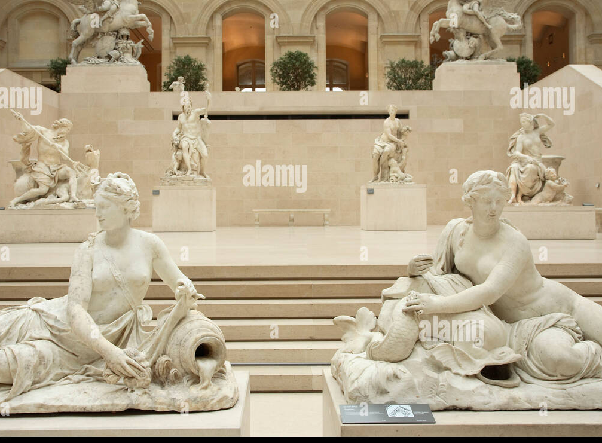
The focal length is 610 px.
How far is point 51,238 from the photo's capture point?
10.3m

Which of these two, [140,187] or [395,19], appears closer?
[140,187]

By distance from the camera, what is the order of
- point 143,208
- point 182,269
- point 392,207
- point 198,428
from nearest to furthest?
point 198,428, point 182,269, point 392,207, point 143,208

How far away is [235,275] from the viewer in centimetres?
634

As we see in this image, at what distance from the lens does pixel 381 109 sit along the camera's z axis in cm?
1681

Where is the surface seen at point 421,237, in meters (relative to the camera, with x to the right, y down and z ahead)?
(2.14, 0.28, 11.05)

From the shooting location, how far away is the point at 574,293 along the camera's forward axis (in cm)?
340

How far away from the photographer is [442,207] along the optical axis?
639 inches

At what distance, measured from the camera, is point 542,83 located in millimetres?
17342

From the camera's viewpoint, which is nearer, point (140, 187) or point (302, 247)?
point (302, 247)

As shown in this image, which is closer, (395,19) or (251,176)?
(251,176)

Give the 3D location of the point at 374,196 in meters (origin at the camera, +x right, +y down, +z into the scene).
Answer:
(1.61, -0.54, 13.54)

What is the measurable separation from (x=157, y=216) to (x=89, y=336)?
411 inches

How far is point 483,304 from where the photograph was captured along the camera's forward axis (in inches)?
129

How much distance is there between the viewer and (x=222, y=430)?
9.37ft

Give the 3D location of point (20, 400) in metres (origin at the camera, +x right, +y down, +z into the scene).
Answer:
(-1.38, 0.88, 3.00)

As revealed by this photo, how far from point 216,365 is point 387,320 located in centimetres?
95

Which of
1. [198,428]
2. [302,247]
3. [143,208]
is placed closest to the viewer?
[198,428]

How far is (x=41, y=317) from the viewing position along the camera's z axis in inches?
129

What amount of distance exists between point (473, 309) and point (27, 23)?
87.4ft

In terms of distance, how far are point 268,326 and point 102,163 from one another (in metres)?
12.0

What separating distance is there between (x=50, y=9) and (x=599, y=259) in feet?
80.3

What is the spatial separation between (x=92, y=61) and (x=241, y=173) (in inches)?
215
